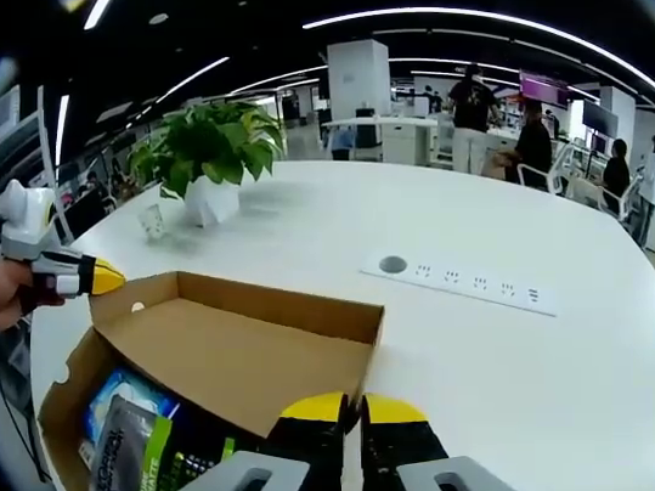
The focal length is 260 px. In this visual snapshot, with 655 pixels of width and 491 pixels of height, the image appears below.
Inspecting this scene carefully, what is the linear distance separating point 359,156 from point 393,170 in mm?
3430

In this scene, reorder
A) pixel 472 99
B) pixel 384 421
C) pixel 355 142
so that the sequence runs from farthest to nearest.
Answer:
pixel 355 142 → pixel 472 99 → pixel 384 421

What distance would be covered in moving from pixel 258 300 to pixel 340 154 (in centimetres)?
388.1

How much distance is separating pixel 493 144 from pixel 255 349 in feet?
9.320

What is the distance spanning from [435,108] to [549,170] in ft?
12.471

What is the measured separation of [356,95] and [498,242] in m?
5.095

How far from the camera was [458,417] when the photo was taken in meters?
0.164

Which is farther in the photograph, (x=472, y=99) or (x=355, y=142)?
(x=355, y=142)

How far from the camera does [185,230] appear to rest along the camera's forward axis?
23.40 inches

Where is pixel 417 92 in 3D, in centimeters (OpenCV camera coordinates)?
(193.7, -357.7, 490.6)

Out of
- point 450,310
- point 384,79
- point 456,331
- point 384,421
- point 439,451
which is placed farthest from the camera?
point 384,79

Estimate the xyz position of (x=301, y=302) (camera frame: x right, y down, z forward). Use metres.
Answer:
(-0.026, 0.056, 0.253)

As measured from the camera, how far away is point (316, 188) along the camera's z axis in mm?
696

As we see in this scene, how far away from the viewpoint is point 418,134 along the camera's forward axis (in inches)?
103.06

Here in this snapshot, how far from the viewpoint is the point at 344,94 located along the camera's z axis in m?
4.571

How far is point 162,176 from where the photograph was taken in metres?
0.470

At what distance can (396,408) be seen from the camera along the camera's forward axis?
0.081 metres

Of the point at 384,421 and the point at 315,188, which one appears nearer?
the point at 384,421

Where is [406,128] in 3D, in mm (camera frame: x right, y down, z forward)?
(851, -1346, 2594)

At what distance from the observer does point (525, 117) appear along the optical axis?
162.9cm

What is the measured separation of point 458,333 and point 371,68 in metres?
5.298

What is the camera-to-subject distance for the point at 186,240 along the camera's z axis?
540 millimetres
